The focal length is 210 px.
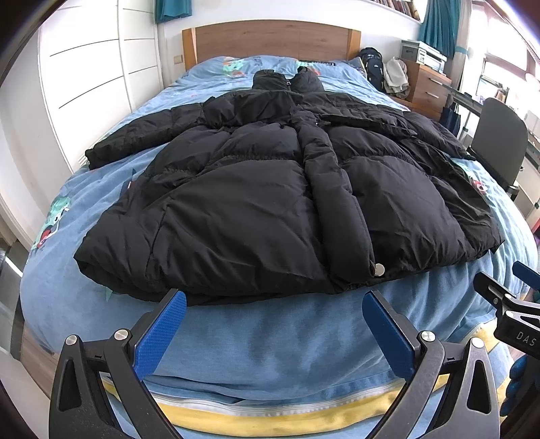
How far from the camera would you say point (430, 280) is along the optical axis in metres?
0.232

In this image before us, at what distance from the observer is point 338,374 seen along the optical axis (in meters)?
0.176

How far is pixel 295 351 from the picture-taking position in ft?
0.641

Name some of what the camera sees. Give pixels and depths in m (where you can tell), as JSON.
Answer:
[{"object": "wooden headboard", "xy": [270, 40]}, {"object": "large black puffer jacket", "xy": [277, 202], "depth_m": 0.223}, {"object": "blue cover", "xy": [270, 337], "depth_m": 0.204}]

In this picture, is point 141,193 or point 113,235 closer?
point 113,235

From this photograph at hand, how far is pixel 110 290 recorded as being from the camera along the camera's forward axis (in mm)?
221

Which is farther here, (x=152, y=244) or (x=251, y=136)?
(x=251, y=136)

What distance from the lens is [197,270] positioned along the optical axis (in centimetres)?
18.1

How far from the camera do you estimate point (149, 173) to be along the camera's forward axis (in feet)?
0.948

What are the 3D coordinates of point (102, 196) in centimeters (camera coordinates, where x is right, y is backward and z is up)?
(-36.5, -32.6, 7.1)

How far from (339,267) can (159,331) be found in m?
0.163

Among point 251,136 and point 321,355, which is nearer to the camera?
point 321,355

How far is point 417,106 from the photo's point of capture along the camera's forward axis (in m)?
1.346

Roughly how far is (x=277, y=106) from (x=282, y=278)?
31.0cm

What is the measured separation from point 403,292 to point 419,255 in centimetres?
6.2

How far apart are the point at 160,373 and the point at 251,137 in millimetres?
355

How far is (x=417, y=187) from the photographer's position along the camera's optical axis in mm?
247

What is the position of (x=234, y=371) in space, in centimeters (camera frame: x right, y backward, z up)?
(-4.3, -18.6, -15.8)
